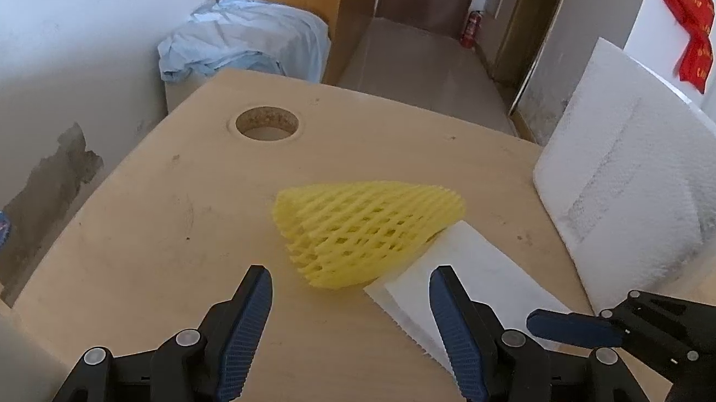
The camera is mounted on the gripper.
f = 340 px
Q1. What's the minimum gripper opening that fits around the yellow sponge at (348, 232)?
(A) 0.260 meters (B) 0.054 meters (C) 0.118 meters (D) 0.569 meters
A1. (B)

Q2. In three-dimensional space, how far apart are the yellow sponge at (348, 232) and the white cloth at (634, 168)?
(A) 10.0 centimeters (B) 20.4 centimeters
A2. (B)

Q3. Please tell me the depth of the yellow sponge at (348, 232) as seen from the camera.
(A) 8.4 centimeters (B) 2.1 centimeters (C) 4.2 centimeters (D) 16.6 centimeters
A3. (D)

